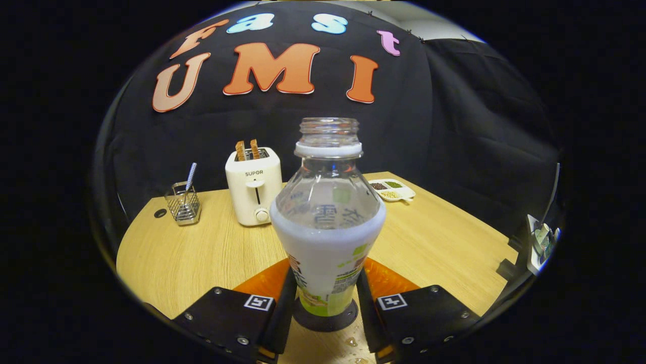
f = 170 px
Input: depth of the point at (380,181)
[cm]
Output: About 62.7 cm from the camera.
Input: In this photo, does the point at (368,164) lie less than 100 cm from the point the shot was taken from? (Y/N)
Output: Y
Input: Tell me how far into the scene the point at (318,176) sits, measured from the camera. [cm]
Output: Close to 7.8 cm.
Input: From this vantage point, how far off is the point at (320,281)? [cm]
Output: Roughly 8.7 cm from the viewpoint.
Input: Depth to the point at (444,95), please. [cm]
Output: 67.0 cm or so.
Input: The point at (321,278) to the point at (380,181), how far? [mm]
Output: Roughly 590 mm in a straight line.
